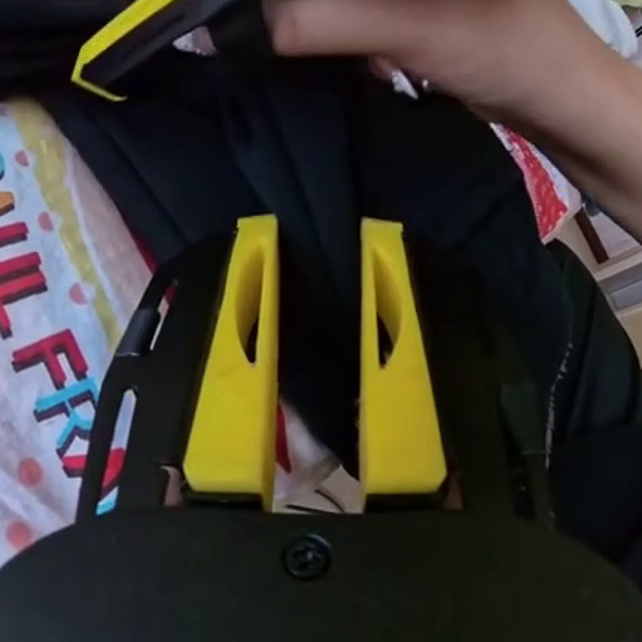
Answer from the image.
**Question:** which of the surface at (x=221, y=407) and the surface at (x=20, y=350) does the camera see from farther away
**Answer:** surface at (x=20, y=350)

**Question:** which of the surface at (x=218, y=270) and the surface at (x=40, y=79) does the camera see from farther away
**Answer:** surface at (x=40, y=79)

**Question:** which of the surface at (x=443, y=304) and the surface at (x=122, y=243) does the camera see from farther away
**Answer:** surface at (x=122, y=243)

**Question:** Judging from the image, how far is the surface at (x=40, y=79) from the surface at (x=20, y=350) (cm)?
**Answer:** 10.7

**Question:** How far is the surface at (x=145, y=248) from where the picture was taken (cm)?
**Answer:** 14.9

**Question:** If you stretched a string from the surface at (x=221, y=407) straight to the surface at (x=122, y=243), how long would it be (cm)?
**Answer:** 9.6

